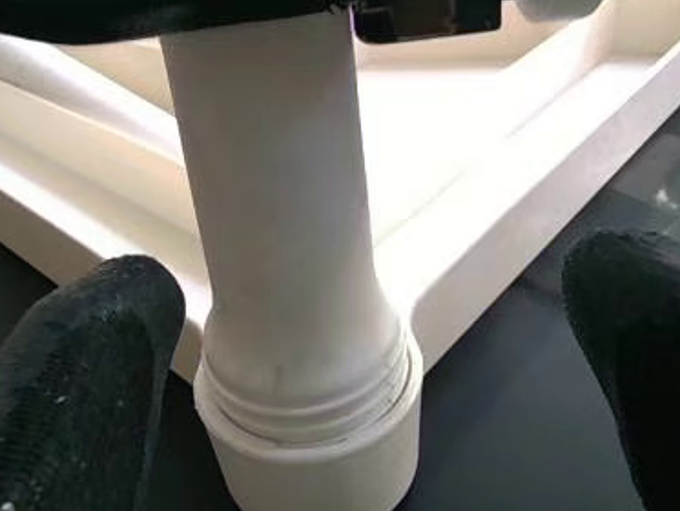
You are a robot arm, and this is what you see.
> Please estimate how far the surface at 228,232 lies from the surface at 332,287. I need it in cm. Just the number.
2.3
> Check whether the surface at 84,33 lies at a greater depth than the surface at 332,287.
nope
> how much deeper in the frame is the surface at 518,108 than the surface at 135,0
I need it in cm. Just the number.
26.0
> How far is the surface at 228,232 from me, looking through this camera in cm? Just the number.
13.6
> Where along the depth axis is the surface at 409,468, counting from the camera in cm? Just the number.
18.1
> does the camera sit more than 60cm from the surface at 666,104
nope
